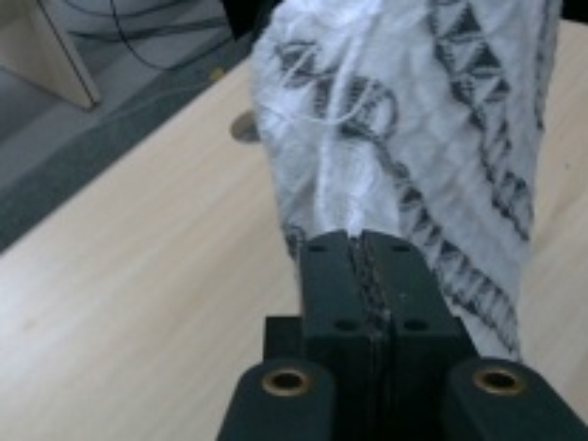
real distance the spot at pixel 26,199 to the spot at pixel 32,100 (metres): 0.45
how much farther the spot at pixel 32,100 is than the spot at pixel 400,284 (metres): 1.77
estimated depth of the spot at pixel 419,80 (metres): 0.12
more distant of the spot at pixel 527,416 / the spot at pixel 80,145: spot at pixel 80,145
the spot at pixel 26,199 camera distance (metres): 1.55
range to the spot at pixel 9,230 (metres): 1.48
